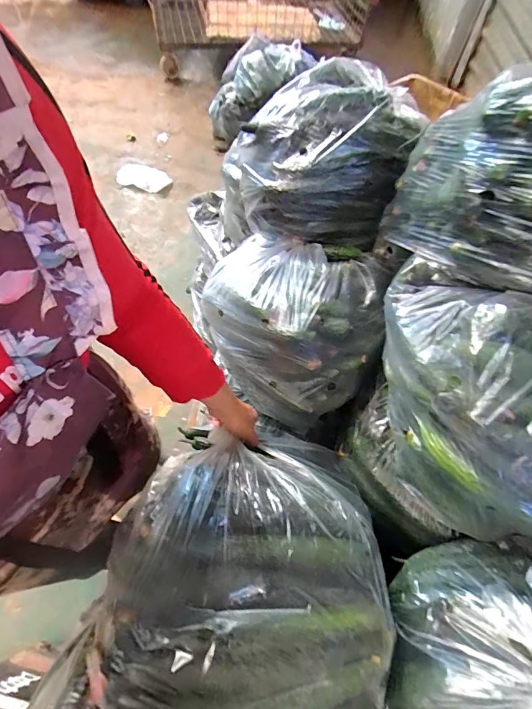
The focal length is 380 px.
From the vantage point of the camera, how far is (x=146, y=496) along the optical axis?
0.502 m

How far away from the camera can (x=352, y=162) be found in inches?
26.29

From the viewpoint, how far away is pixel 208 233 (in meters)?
1.212

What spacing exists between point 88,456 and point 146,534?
131mm

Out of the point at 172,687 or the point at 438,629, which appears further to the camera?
the point at 438,629

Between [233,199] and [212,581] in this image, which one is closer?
[212,581]

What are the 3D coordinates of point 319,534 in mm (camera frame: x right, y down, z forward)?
(67, 224, 468)

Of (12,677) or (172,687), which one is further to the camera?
(12,677)

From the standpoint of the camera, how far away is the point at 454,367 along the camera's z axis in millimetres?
483

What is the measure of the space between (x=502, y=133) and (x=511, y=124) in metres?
0.013

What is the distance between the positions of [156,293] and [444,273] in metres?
0.450

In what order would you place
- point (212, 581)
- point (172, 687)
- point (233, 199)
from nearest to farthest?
point (172, 687) → point (212, 581) → point (233, 199)

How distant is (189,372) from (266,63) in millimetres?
2086

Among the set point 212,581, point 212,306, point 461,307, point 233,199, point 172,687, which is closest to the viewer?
point 172,687

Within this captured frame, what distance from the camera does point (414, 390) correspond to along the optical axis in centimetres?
53.4

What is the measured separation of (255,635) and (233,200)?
0.968 meters

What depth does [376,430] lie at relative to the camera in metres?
0.664

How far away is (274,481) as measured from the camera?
1.684ft

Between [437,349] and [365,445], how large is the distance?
0.801ft

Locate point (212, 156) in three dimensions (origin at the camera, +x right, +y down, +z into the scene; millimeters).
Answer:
(-306, -1136, 2161)

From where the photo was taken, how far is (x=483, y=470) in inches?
18.53

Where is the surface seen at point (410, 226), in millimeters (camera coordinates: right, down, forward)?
(249, -220, 646)

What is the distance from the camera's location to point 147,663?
1.199 feet
